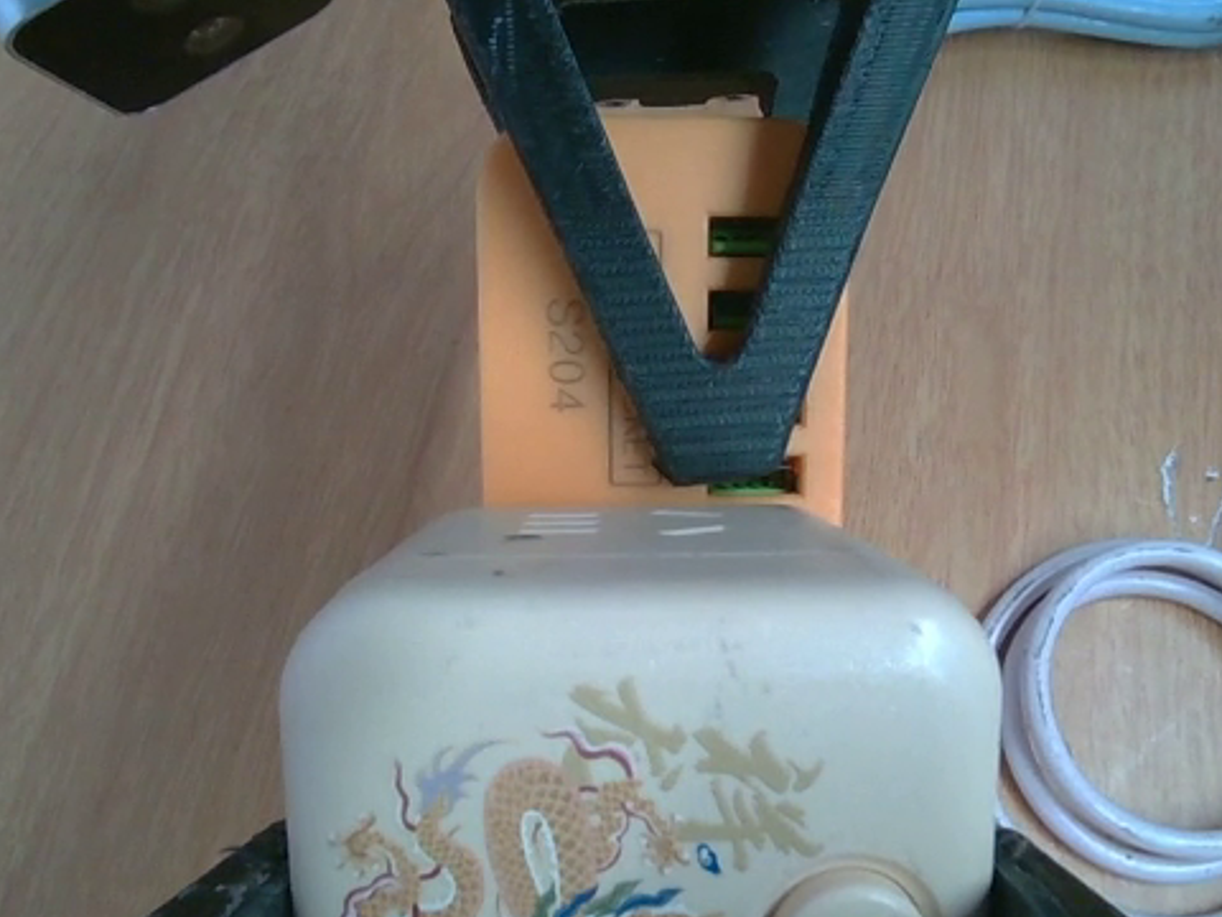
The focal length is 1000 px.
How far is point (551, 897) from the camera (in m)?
0.073
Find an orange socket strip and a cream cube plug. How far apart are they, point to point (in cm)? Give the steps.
Orange socket strip: at (533, 347), depth ≈ 12.9 cm
Cream cube plug: at (635, 793), depth ≈ 7.3 cm
Gap in the image plane ≈ 4.5 cm
Depth gap = 12.9 - 7.3 = 5.6 cm
Total distance = sqrt(gap in the image plane^2 + depth gap^2) = sqrt(4.5^2 + 5.6^2) = 7.2 cm
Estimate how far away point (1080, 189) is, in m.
0.327
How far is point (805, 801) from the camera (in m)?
0.074
